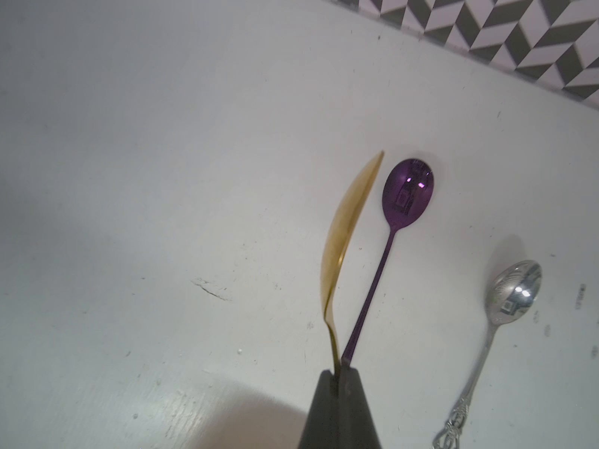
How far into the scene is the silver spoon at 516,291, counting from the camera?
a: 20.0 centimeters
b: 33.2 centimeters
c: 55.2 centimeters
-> a
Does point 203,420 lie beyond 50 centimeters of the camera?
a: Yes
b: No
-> b
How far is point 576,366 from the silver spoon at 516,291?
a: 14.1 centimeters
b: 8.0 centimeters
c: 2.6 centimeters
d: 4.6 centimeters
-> b
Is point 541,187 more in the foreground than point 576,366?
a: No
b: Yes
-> a
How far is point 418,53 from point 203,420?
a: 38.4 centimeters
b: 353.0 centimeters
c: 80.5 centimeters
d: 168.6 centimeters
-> a
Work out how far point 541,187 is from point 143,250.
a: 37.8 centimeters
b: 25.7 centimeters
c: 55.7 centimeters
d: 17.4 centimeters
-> a
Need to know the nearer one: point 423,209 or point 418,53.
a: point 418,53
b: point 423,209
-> b
